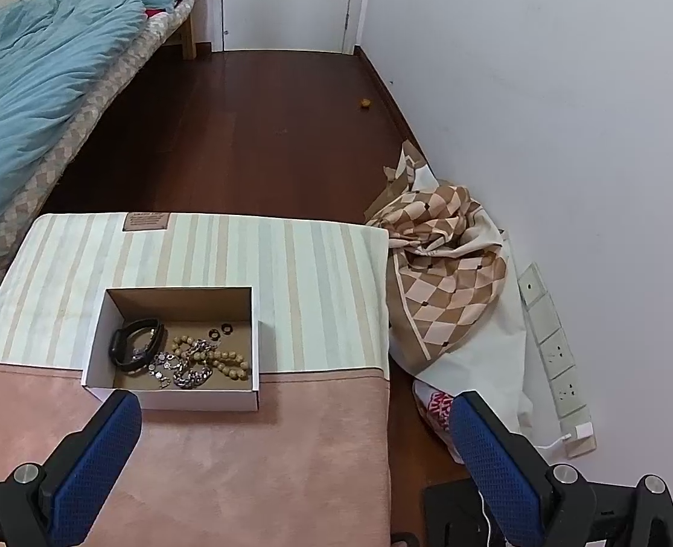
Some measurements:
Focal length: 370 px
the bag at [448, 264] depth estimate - 86.1 centimeters.
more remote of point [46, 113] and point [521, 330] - Point [521, 330].
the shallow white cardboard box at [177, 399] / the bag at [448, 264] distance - 69.6 centimeters.
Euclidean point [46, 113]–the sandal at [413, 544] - 121.9 centimeters.
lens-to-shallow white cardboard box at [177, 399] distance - 32.9 centimeters.
